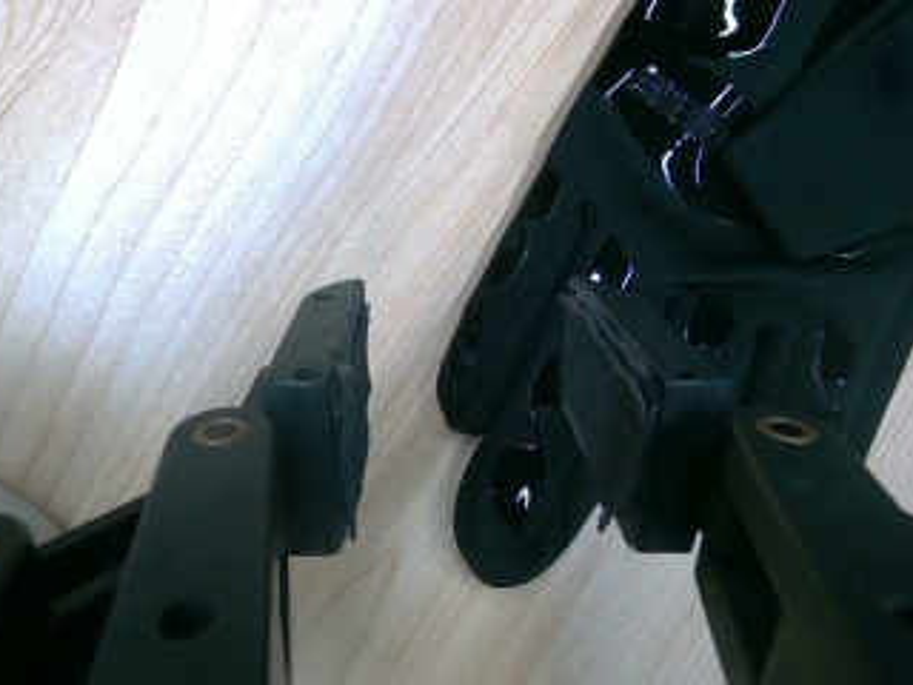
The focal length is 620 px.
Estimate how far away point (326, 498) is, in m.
0.082
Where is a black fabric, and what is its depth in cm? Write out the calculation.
Location: (780, 158)
Opposite edges: (538, 183), (900, 365)
Apparent size = √((900 - 538)² + (365 - 183)²) = 405 px
Physical size ≈ 9.3 cm
Distance = focal length × physical size / apparent size = 620 × 9.3 / 405 = 14.2 cm
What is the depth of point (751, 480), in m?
0.067
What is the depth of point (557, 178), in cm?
14.0
